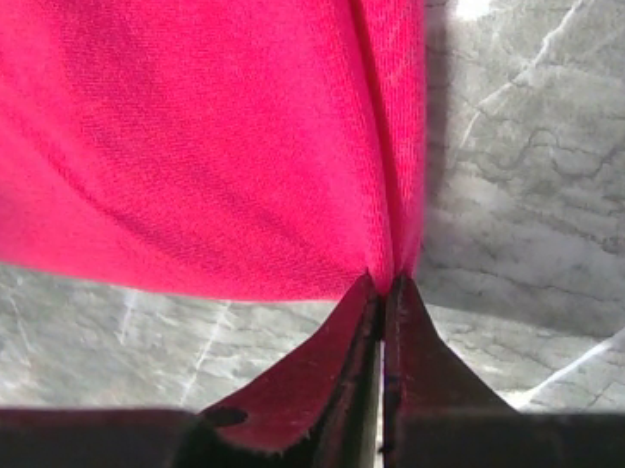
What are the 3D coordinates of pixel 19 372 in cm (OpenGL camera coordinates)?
(-13.8, -6.6, -34.7)

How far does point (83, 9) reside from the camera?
12.4 centimetres

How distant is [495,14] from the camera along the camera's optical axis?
9.7 centimetres

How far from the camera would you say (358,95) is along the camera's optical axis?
111 millimetres

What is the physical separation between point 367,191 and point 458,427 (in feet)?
0.299

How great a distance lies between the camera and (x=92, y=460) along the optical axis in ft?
0.114

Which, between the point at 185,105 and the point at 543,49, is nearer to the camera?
the point at 543,49

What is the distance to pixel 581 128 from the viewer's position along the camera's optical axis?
0.102 m

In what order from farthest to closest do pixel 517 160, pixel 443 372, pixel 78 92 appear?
pixel 78 92 > pixel 517 160 > pixel 443 372

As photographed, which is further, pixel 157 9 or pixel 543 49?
pixel 157 9

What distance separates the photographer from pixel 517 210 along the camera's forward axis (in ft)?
0.394

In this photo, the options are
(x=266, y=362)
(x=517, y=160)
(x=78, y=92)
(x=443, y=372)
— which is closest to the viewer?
(x=443, y=372)

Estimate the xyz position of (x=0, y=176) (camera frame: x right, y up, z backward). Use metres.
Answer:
(-0.071, 0.014, -0.166)

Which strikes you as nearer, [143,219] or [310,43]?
[310,43]

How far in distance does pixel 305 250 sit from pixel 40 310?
6.49 inches

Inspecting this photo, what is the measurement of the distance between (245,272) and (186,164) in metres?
0.029

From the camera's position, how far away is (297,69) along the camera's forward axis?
0.114 meters

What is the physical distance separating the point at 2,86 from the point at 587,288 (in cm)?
12.4

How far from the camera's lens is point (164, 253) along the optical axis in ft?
0.526

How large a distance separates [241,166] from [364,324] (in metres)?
0.043

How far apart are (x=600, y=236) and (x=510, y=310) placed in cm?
3.1

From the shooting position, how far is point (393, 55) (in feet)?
0.344

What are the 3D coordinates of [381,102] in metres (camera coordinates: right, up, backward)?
(0.012, 0.022, -0.111)
